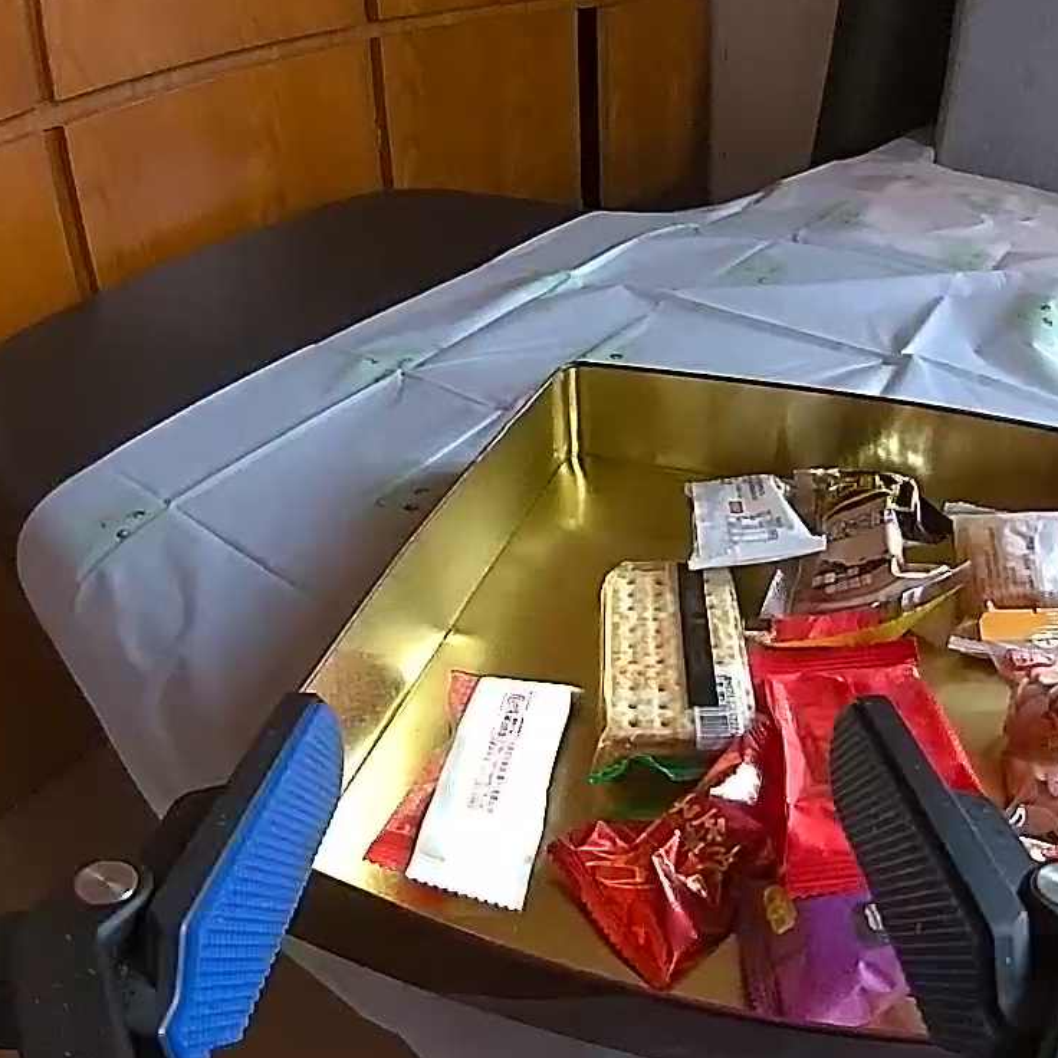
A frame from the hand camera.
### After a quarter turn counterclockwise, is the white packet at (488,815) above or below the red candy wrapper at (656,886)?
below

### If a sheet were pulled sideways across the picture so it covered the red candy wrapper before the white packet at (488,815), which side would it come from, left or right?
right

